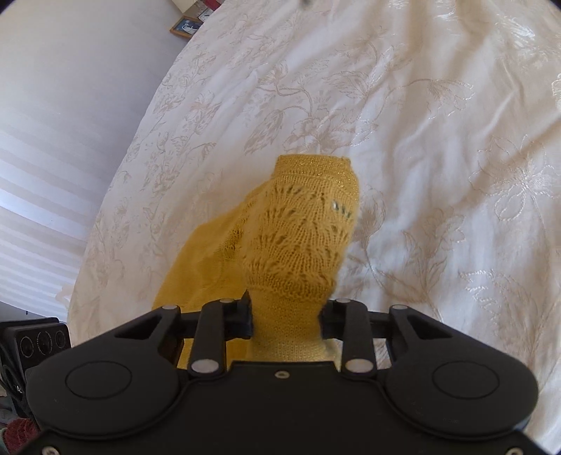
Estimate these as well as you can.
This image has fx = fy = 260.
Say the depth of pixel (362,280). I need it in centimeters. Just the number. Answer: 16.5
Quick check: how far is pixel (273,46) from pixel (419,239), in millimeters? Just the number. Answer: 371
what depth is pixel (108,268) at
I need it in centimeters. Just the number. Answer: 44.2
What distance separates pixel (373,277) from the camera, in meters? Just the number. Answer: 0.162
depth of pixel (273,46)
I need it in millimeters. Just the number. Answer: 345
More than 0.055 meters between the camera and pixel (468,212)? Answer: yes
